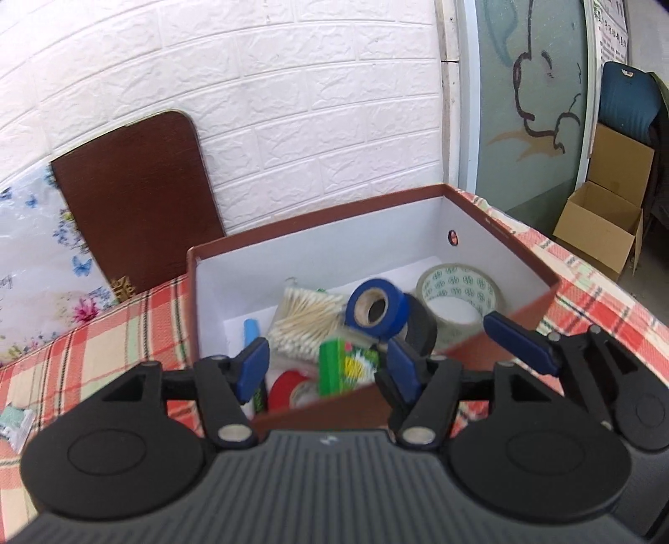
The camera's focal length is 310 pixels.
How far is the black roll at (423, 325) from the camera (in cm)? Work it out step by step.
Real span ~ 2.6 cm
Edge pixels: (406, 325), (437, 326)
Span in pixels = sqrt((437 - 406)**2 + (326 - 325)**2) = 31 px
Distance from the camera = focal length * real span / span in pixels = 310 * 2.6 / 31 = 26.0 cm
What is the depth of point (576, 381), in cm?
9.9
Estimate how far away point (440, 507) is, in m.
0.040
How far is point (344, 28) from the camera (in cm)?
38.6
